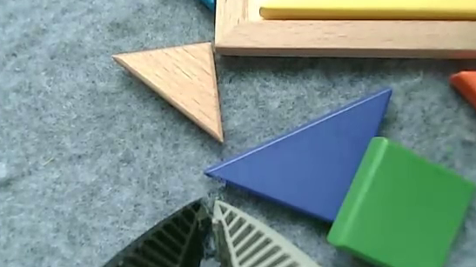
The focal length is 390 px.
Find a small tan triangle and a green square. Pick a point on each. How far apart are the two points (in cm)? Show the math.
Small tan triangle: at (178, 72), depth: about 13.3 cm
Green square: at (399, 219), depth: about 11.8 cm
Offset across the image: about 8.2 cm
Depth offset = 13.3 - 11.8 = 1.5 cm
Distance = sqrt(offset across the image^2 + depth offset^2) = sqrt(8.2^2 + 1.5^2) = 8.3 cm
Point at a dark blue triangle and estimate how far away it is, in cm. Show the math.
Position in the image: (305, 170)
Edges: (297, 129), (336, 214)
Size in the image = sqrt((336 - 297)^2 + (214 - 129)^2) = 94 px
True size: about 3.0 cm
Distance from the camera = focal length * true size / size in the image = 390 * 3.0 / 94 = 12.4 cm
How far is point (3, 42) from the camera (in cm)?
14.8
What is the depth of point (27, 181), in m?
0.143
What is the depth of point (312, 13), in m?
0.130
